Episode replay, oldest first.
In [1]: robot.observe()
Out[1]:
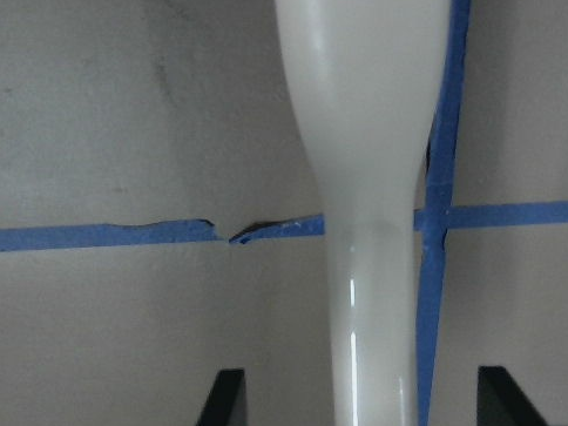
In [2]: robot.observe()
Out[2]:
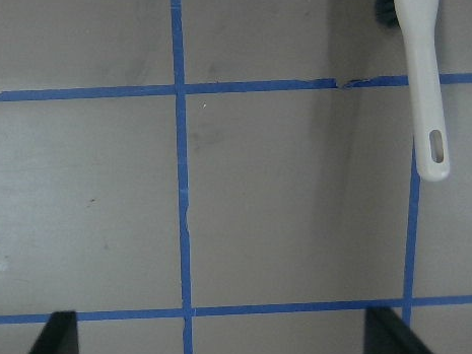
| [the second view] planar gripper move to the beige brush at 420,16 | 19 cm right, 15 cm up |
